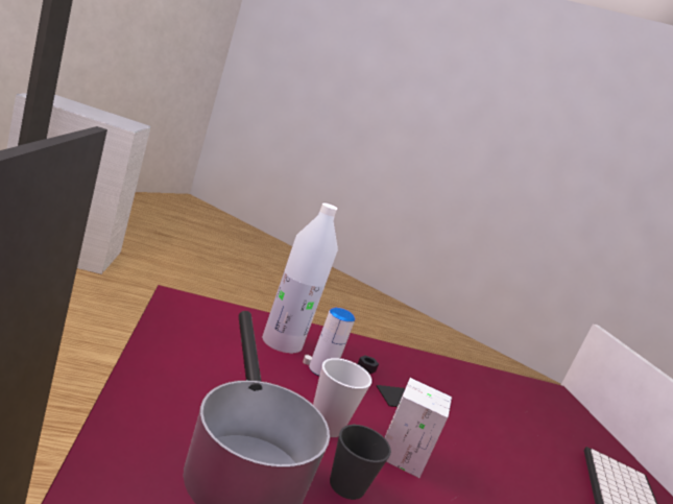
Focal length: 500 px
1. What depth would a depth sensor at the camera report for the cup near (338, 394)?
78.3 centimetres
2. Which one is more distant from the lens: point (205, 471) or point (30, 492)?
point (30, 492)
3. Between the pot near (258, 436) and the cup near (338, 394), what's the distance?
13.4 centimetres
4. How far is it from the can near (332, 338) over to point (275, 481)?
39.9 centimetres
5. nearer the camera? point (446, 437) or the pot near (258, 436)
the pot near (258, 436)
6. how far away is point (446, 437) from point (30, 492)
122.4 centimetres
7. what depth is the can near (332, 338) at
96.3 centimetres
